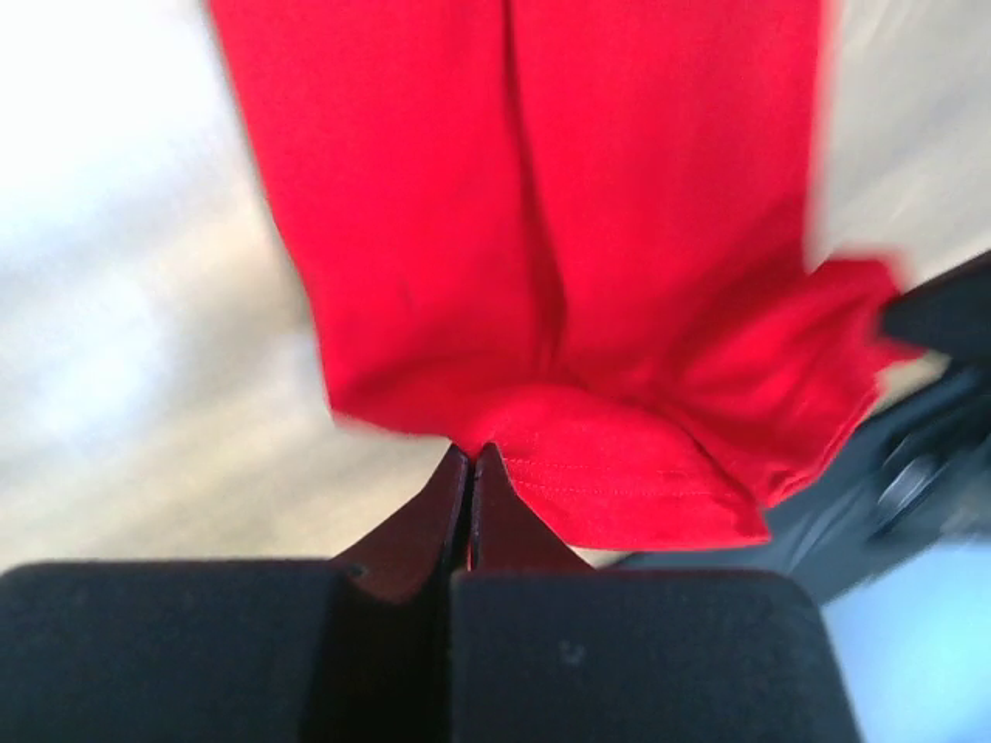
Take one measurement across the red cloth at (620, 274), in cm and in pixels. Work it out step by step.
True size ≈ 19.4 cm
Edge pixels: (302, 274), (888, 274)
Size in pixels = 888 - 302 = 586 px
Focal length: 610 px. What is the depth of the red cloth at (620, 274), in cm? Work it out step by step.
Depth = focal length × true size / size in pixels = 610 × 19.4 / 586 = 20.2 cm
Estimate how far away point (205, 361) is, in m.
0.195
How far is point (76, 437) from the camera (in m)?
0.191
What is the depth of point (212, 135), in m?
0.169
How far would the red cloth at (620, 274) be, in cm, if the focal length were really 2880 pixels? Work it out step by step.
Depth = focal length × true size / size in pixels = 2880 × 19.4 / 586 = 95.3 cm
